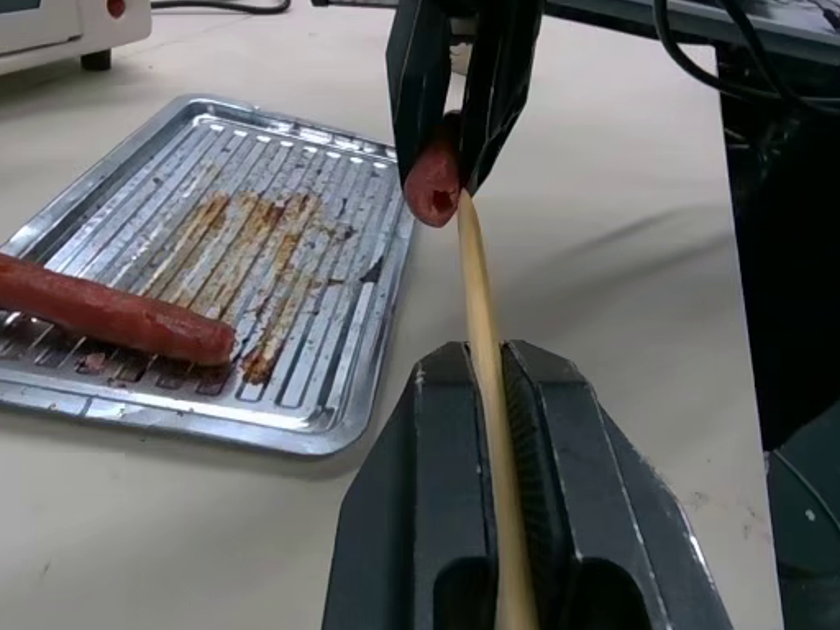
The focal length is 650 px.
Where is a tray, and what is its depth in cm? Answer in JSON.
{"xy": [248, 215], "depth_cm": 28.6}
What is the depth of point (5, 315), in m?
0.210
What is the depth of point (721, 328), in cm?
28.3
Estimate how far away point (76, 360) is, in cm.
20.2
